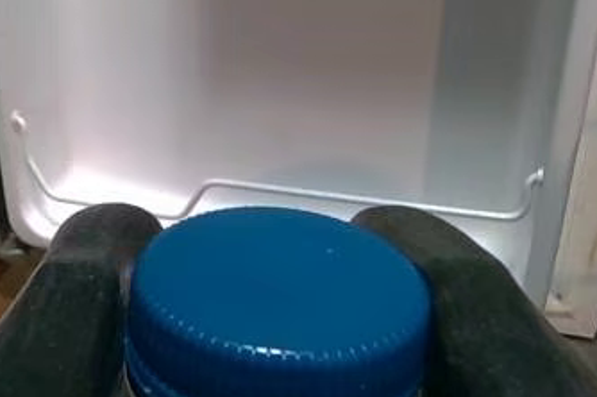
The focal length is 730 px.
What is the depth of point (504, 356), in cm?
6.3
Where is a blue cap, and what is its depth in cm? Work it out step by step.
Position in the image: (281, 320)
Edge pixels: (127, 322), (424, 353)
Size in the image = √((424 − 127)² + (353 − 322)²) = 299 px
Physical size ≈ 2.7 cm
Depth = focal length × physical size ÷ size in the image = 730 × 2.7 ÷ 299 = 6.6 cm
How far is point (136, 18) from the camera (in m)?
0.488
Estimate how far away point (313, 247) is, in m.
0.076
